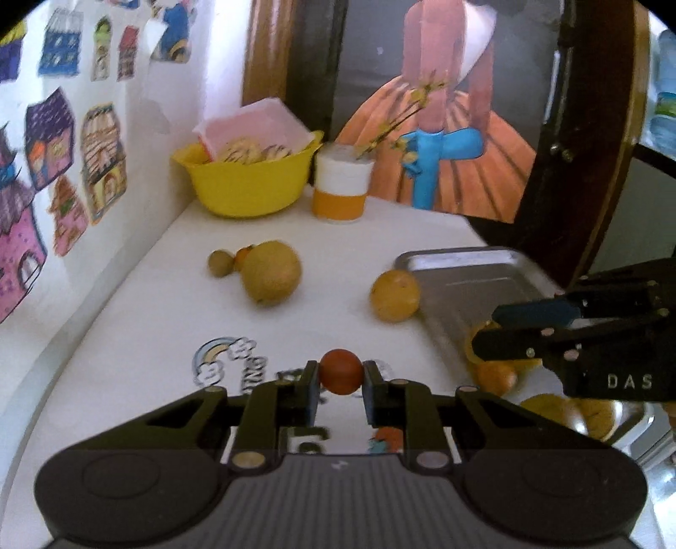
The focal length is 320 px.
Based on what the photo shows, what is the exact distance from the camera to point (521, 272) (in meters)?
0.37

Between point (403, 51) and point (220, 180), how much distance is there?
1.892ft

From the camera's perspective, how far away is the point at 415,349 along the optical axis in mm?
260

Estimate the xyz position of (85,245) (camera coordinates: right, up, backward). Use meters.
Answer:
(-0.214, 0.040, -0.196)

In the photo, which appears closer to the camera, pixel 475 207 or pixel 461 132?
pixel 461 132

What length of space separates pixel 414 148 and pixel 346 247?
0.50 metres

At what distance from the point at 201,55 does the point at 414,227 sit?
461 millimetres

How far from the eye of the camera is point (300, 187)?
43.4 cm

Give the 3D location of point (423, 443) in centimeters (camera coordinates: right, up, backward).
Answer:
(2.0, -3.6, -6.6)

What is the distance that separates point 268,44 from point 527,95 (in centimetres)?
69.5

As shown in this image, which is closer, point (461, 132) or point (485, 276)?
point (485, 276)

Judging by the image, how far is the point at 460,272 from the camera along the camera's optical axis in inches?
14.32

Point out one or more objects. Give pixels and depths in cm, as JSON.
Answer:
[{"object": "large tan fruit", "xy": [272, 272], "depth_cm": 25.8}, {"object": "small red fruit", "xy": [340, 372], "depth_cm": 14.4}, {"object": "yellow bowl", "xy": [247, 186], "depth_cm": 36.4}, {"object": "orange", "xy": [395, 295], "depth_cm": 27.0}, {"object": "small brown fruit", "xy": [220, 262], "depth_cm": 30.2}, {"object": "orange-and-white cup", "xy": [340, 186], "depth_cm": 41.6}]

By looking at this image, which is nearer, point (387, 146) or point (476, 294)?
point (476, 294)

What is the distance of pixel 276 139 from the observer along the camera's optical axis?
41.2 cm

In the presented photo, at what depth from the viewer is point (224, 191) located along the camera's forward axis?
0.37 meters

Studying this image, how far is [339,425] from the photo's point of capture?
193 mm

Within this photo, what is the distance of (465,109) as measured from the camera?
2.174 feet
